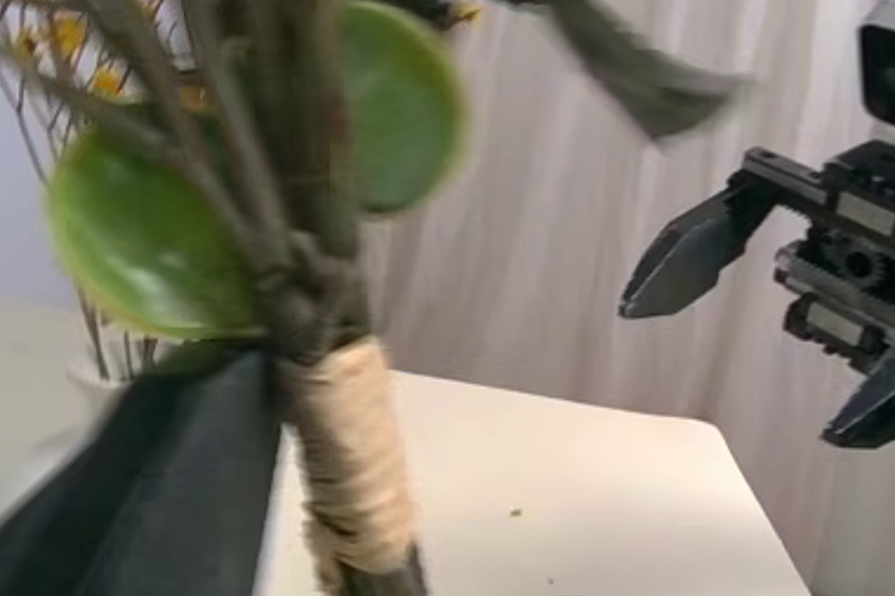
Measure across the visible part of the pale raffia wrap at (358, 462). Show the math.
True span ≈ 1.1 cm
Edge pixels: (303, 472), (401, 455)
Span in pixels = √((401 − 303)² + (472 − 455)²) = 99 px
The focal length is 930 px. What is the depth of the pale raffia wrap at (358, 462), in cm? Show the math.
Distance = focal length × true span / span in pixels = 930 × 1.1 / 99 = 10.3 cm
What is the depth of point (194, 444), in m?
0.07
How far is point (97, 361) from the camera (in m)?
0.26
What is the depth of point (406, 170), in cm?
10.9
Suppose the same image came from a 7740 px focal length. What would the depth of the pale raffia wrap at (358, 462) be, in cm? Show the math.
Distance = focal length × true span / span in pixels = 7740 × 1.1 / 99 = 86.0 cm
